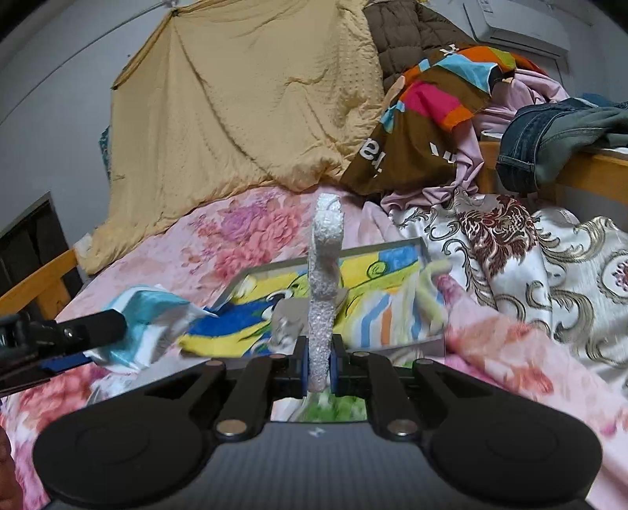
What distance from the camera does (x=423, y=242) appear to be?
1.448 ft

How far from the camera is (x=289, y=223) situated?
0.73m

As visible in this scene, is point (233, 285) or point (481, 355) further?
point (233, 285)

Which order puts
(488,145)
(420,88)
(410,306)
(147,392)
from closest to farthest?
(147,392) → (410,306) → (488,145) → (420,88)

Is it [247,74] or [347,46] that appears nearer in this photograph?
[347,46]

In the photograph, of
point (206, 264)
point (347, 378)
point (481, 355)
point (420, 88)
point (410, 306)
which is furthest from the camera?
point (206, 264)

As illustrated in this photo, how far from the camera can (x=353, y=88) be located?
27.79 inches

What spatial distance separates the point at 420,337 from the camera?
0.28 metres

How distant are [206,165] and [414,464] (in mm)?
977

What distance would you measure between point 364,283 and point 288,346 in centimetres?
18.5

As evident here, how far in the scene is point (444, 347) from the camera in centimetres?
26.2

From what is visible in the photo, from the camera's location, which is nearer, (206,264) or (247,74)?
(206,264)

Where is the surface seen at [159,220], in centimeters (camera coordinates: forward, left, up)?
(81.0, 49.8, 16.4)

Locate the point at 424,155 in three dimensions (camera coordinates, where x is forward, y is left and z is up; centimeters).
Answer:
(50.7, -20.7, 22.6)

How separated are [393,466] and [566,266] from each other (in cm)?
31.1

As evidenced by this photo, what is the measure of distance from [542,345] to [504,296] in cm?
9.4

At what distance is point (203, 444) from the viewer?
48 mm

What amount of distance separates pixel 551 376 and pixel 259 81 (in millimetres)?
1175

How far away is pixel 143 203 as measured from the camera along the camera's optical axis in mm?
905

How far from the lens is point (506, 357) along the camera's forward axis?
211mm

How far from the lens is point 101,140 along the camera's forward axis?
103.3 centimetres

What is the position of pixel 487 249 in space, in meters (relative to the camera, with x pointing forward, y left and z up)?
(0.323, -0.214, 0.029)

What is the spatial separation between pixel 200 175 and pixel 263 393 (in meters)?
0.92
